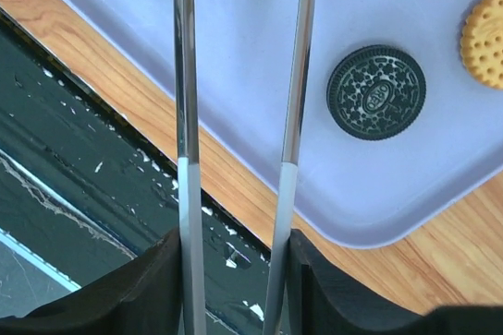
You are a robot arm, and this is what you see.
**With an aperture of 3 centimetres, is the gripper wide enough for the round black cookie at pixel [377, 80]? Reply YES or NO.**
NO

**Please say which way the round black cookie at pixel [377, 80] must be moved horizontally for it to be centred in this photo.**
left

